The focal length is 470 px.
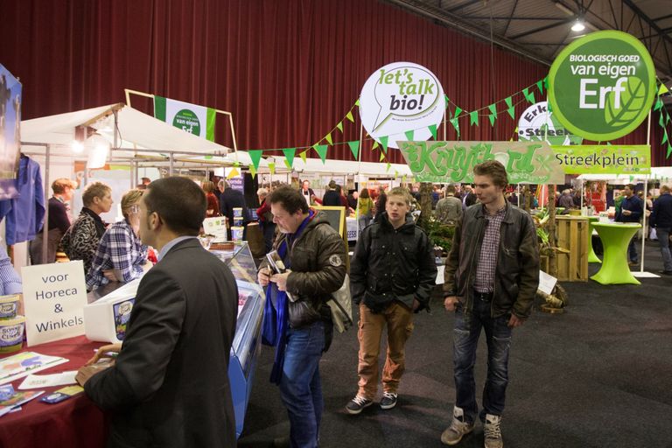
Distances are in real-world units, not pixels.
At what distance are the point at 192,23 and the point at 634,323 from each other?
8928 mm

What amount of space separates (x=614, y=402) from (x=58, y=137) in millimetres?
4938

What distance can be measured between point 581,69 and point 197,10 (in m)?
7.38

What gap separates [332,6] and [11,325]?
11.8 m

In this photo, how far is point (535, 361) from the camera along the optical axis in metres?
3.83

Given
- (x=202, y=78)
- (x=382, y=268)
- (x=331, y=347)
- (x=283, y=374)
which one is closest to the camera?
(x=283, y=374)

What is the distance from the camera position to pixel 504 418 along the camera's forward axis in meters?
2.86

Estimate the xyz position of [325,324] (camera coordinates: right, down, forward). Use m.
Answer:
(-0.05, 0.47, 2.19)

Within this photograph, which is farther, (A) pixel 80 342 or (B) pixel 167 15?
(B) pixel 167 15

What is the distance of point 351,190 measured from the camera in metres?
12.1

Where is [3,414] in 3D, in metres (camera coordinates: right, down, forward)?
(-0.87, 0.50, 1.22)

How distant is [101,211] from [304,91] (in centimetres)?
895

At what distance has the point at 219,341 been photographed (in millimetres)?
1250

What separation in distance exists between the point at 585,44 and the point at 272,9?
24.8 ft

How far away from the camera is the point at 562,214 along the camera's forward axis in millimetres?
8078

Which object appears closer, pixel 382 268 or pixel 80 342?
pixel 80 342

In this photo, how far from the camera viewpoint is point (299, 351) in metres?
2.11

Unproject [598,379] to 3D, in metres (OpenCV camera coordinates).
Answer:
(1.95, 1.16, 3.50)

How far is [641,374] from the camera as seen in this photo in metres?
3.59

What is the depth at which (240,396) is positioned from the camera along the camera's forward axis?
2027mm

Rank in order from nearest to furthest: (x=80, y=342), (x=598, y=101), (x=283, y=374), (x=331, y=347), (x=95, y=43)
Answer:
(x=80, y=342)
(x=283, y=374)
(x=331, y=347)
(x=598, y=101)
(x=95, y=43)

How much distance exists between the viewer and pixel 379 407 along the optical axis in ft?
9.78

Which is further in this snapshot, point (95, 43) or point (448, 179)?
point (95, 43)
